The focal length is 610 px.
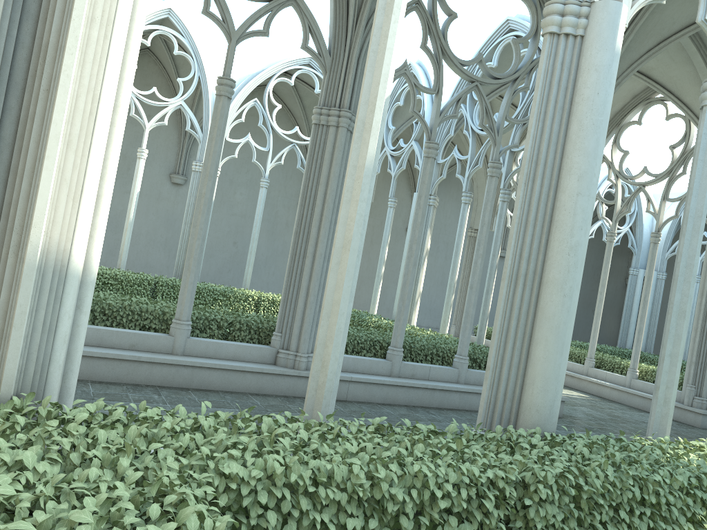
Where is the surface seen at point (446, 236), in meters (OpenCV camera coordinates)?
(3.79, -1.17, 25.01)

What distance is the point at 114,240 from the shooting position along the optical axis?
19.4 metres

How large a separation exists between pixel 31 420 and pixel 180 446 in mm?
704

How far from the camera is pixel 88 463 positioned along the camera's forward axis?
96.3 inches

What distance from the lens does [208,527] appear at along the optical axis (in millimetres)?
1915

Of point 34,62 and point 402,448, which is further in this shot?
point 402,448

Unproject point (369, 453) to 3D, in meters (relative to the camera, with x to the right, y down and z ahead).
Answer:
(0.08, 0.94, 3.06)

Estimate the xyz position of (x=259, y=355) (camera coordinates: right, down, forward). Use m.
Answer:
(-1.30, 1.25, 8.51)

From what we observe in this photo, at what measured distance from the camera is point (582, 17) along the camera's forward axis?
455 cm

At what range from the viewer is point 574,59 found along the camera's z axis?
455cm

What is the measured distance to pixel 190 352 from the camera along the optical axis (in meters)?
8.08

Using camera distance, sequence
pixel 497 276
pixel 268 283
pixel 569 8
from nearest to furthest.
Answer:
pixel 569 8, pixel 268 283, pixel 497 276

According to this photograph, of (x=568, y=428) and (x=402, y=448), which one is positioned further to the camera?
(x=568, y=428)

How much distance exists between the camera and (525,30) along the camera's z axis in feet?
41.1

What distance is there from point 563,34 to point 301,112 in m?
17.0

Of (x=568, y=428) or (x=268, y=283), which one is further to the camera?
(x=268, y=283)

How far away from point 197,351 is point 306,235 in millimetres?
2173

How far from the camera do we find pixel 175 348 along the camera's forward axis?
7.97 metres

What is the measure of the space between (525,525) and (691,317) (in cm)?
2206

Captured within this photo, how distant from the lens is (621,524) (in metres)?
3.74

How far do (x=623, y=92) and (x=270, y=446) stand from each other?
50.1 ft

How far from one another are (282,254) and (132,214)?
7.07 metres

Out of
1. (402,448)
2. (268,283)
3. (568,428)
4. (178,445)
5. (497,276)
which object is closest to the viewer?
(178,445)
